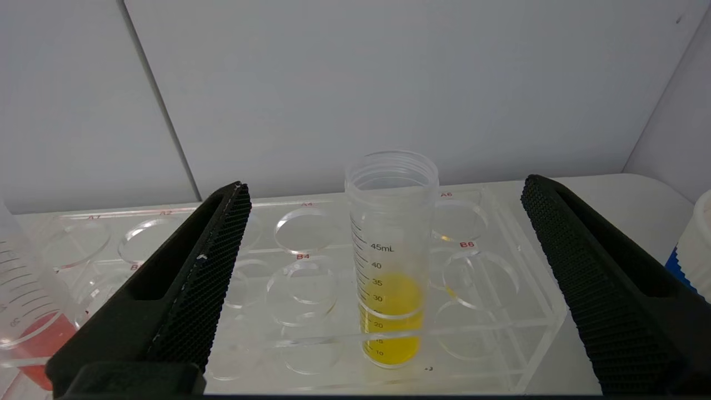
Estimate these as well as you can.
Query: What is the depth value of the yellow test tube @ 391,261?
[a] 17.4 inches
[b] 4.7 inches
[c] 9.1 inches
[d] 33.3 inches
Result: b
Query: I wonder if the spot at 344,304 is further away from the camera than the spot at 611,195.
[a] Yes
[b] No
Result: b
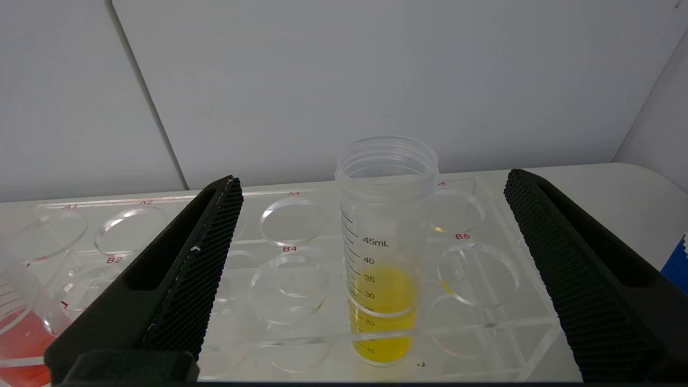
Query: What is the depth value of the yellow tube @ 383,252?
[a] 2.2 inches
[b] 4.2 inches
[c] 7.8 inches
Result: b
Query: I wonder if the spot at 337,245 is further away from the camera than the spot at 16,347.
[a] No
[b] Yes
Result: b
